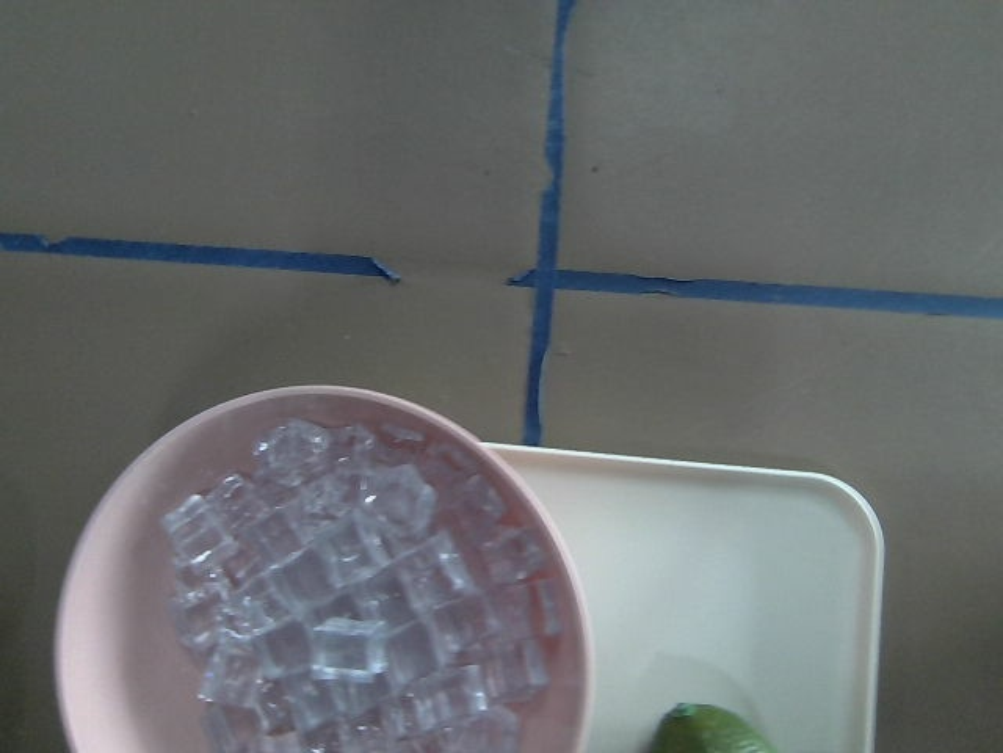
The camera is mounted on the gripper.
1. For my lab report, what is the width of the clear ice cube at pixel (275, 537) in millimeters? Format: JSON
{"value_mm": 22}
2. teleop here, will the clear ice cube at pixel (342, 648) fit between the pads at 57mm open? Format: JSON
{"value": true}
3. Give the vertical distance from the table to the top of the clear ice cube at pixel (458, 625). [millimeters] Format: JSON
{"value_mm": 57}
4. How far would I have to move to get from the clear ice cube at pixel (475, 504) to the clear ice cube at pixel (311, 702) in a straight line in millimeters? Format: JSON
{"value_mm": 113}
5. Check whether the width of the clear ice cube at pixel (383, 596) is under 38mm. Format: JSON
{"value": true}
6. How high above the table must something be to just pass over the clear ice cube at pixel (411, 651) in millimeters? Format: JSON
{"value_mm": 57}
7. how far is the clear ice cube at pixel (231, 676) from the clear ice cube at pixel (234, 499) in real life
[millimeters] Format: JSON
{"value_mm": 78}
